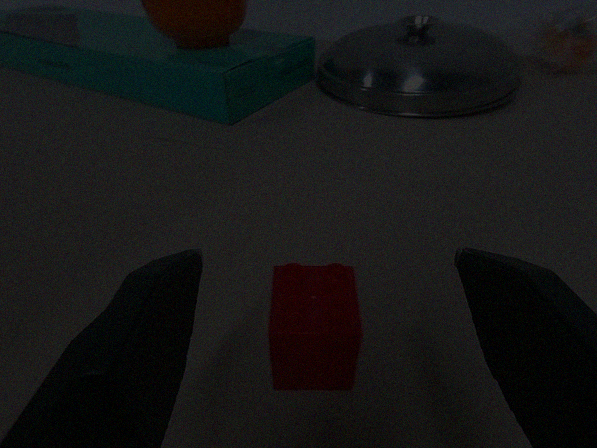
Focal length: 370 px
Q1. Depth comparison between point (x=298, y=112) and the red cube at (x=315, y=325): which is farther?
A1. Point (x=298, y=112) is the farther one.

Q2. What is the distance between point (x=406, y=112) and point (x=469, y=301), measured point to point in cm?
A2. Around 25.4 centimeters, point to point.

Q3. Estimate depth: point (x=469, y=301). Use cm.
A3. About 9.4 centimeters.

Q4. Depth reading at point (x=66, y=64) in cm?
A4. Roughly 40.3 centimeters from the viewpoint.

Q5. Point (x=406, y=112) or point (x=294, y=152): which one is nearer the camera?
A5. It's point (x=294, y=152).

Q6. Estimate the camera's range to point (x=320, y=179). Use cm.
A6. The depth is 23.5 centimeters.

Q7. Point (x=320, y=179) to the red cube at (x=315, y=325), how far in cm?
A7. approx 13.8 centimeters

